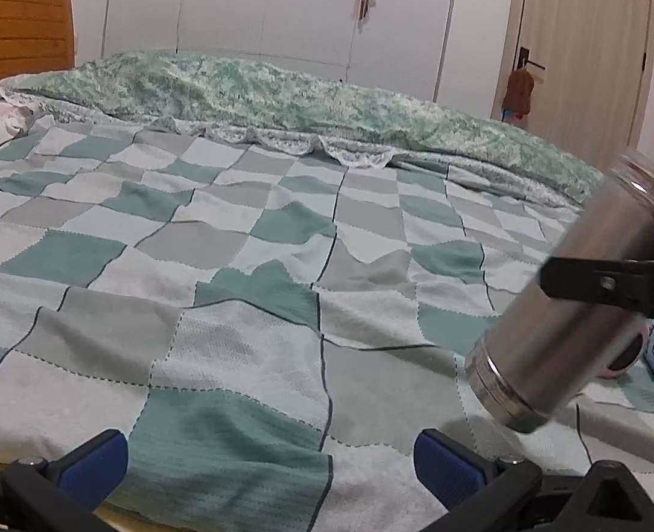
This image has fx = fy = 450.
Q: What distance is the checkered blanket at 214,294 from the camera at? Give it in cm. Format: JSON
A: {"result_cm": 31}
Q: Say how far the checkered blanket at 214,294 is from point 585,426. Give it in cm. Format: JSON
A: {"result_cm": 29}
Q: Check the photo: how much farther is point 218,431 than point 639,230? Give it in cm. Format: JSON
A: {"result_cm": 4}
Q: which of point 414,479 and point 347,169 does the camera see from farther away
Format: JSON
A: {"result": "point 347,169"}
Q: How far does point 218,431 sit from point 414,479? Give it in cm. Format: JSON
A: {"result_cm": 10}
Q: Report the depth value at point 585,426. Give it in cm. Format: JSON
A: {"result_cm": 28}
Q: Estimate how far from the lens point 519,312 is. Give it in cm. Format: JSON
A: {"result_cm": 21}
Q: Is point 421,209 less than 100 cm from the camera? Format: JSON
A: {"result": true}
